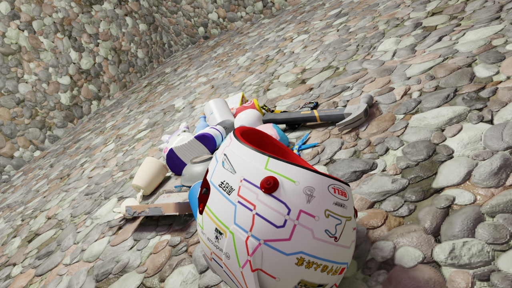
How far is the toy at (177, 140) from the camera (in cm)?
130.3
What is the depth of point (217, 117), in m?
1.172
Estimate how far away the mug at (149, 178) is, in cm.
118.8
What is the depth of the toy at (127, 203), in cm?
109.3
